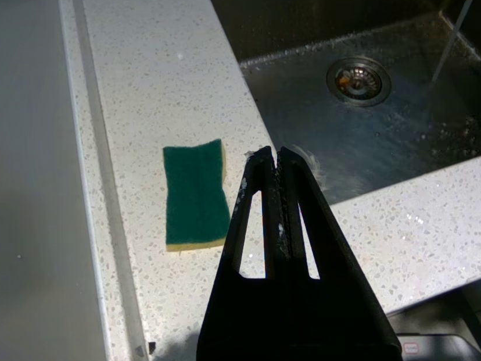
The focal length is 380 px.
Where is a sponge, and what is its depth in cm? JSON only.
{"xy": [195, 195], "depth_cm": 33.8}
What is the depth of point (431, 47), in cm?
74.3
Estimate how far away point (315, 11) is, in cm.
67.2
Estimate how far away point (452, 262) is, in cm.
31.6
